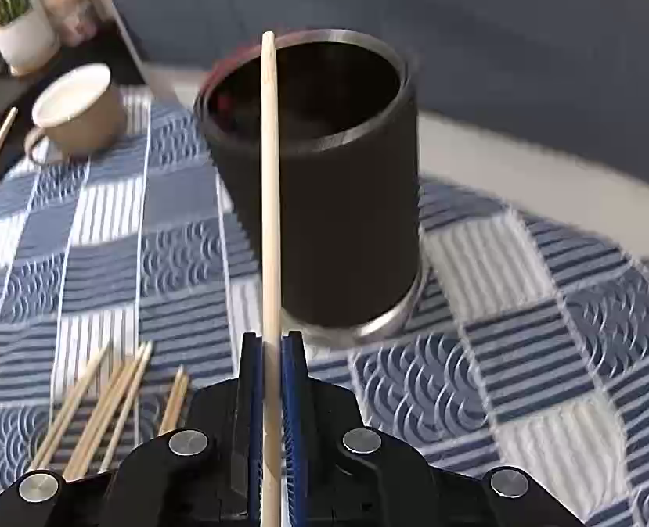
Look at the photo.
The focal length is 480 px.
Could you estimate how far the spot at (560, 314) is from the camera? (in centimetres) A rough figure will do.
30 centimetres
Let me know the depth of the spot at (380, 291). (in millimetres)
282 millimetres
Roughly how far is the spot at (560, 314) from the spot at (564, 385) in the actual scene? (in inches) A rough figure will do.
2 inches
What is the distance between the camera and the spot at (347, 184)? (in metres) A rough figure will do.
0.20 metres
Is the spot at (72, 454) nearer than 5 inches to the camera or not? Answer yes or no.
No
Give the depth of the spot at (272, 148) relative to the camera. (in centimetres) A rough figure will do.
14 centimetres
